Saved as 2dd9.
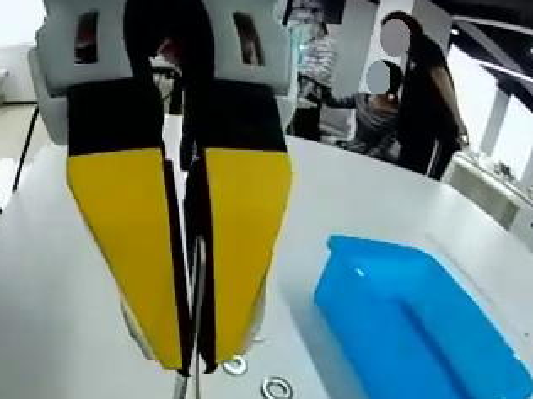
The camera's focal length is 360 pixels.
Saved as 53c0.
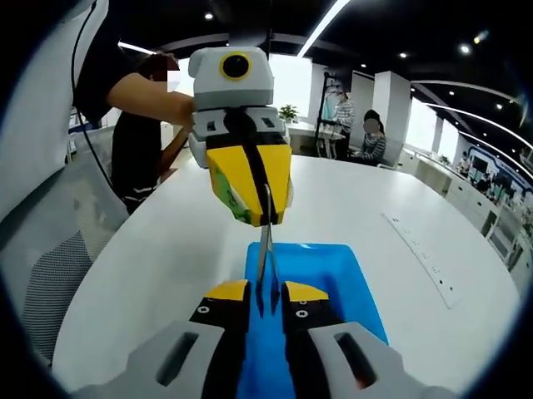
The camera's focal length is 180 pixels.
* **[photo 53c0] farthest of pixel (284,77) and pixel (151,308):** Pixel (284,77).
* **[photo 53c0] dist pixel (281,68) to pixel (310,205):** 4.32 m.
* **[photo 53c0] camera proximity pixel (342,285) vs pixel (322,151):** Pixel (342,285).
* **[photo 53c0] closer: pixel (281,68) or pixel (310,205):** Pixel (310,205).
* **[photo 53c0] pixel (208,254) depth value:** 0.23 m.
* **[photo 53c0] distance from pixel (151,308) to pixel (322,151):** 2.46 m.
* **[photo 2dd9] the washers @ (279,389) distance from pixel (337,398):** 0.04 m.
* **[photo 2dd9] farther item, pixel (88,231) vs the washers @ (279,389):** Pixel (88,231).
